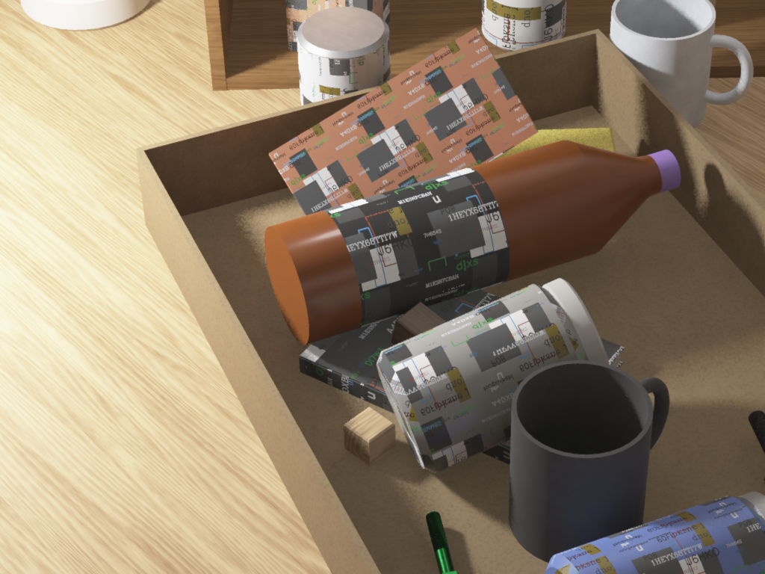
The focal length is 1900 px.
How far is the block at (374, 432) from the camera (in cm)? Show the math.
True size: about 3.6 cm
Endpoints: (349, 451), (390, 421)
Size in pixels = sqrt((390 - 349)^2 + (451 - 421)^2) = 51 px
Distance = focal length * true size / size in pixels = 1900 * 3.6 / 51 = 134.1 cm
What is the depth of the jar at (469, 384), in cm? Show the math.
True size: about 14.6 cm
Endpoints: (396, 417), (595, 328)
Size in pixels = sqrt((595 - 396)^2 + (417 - 328)^2) = 218 px
Distance = focal length * true size / size in pixels = 1900 * 14.6 / 218 = 127.2 cm
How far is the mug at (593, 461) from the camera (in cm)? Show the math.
True size: about 8.6 cm
Endpoints: (510, 459), (648, 463)
Size in pixels = sqrt((648 - 510)^2 + (463 - 459)^2) = 138 px
Distance = focal length * true size / size in pixels = 1900 * 8.6 / 138 = 118.4 cm
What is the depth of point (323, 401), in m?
1.344
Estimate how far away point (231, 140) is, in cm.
148.5
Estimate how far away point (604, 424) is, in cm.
124.9
